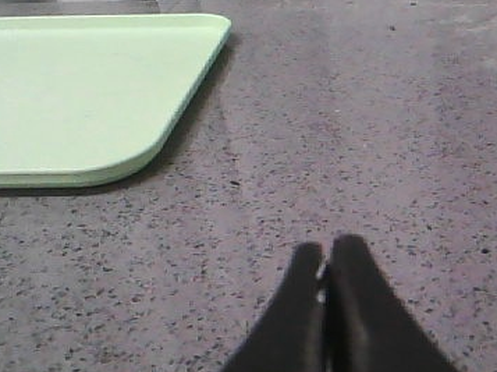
Input: Give the distance from the end effector fingertips to the green tray seen at (x=24, y=92). No need to be exact. Reply in plain English.
Output: The green tray seen at (x=24, y=92) lies roughly 15 inches from the fingertips.
